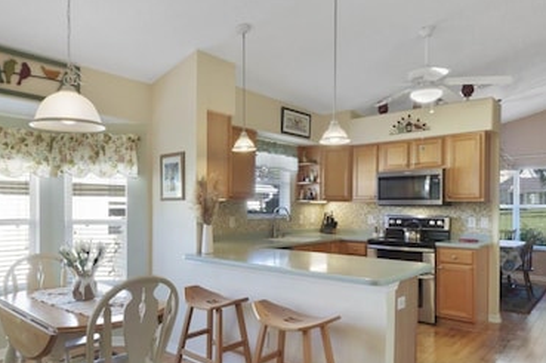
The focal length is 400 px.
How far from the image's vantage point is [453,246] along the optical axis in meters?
4.63

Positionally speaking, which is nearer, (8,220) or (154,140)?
(8,220)

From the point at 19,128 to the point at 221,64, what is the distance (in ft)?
6.15

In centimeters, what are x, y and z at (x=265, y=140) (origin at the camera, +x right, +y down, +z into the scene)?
(-13, -52, 519)

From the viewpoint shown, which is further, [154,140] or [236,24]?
[154,140]

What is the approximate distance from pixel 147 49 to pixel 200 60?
1.53ft

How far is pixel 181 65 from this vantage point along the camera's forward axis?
11.9 feet

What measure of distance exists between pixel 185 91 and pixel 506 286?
5.66 m

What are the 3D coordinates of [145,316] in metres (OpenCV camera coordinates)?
(-0.65, 0.68, 1.89)

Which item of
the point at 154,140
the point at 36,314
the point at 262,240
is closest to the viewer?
the point at 36,314

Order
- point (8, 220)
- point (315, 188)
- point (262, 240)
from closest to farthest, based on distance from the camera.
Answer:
1. point (8, 220)
2. point (262, 240)
3. point (315, 188)

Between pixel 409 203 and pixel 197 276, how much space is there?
2.99 m

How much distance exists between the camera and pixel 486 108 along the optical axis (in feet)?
15.9

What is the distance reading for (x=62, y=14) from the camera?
2658mm

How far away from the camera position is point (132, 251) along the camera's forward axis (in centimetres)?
379

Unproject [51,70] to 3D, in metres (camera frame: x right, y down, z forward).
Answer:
(-1.81, -0.90, 3.08)

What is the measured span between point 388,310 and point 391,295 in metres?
0.09

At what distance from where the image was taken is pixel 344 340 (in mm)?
2491

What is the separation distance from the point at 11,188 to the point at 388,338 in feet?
10.6

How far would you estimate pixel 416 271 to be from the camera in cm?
263

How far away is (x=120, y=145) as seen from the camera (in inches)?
144

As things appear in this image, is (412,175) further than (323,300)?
Yes

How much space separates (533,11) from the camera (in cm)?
375
